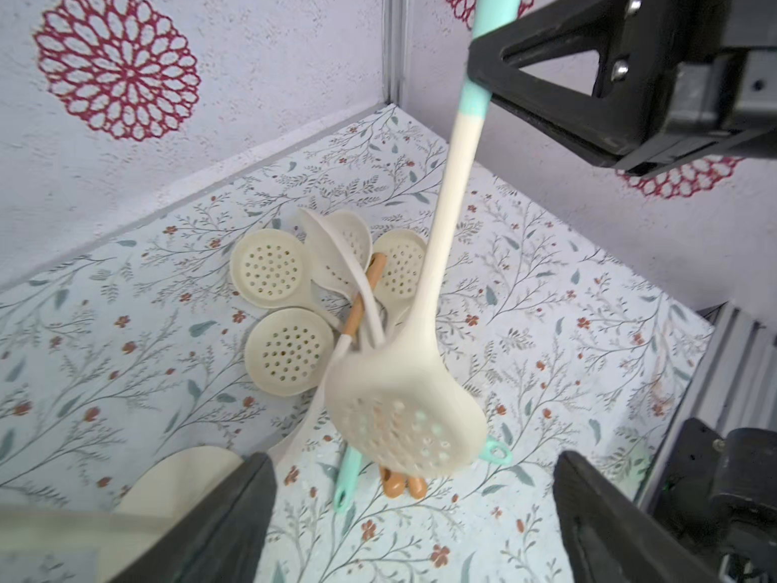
[request] Relative to my fingertips, how far to the side is the teal handle near (x=347, y=479)?
[reply] left by 0.08 m
[request] Please report the distance between the lens and the teal handle near (x=347, y=479).
[reply] 0.36 m
[request] From the hand camera, give the teal handle near (x=347, y=479)'s vertical offset from the gripper centerline.
[reply] down by 0.25 m
